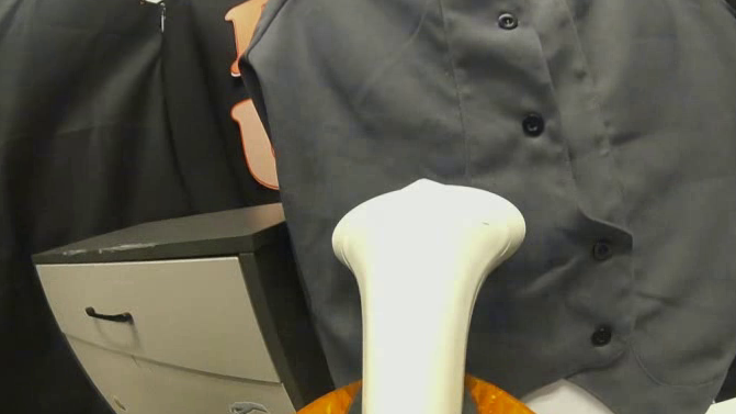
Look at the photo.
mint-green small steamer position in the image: not found
grey button-up shirt pixel: 511,142
drawer cabinet position in the image: 182,328
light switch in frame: no
